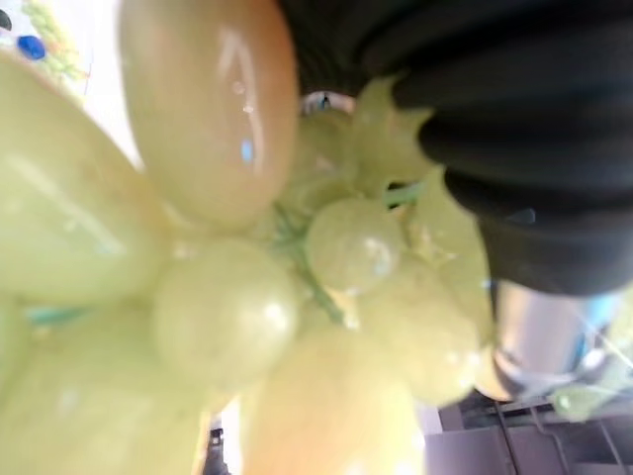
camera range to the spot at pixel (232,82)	5.3 centimetres.
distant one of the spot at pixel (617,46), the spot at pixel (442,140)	The spot at pixel (442,140).
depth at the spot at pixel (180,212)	6.4 centimetres.
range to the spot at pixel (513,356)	7.4 centimetres.
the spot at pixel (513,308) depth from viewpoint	7.1 centimetres.
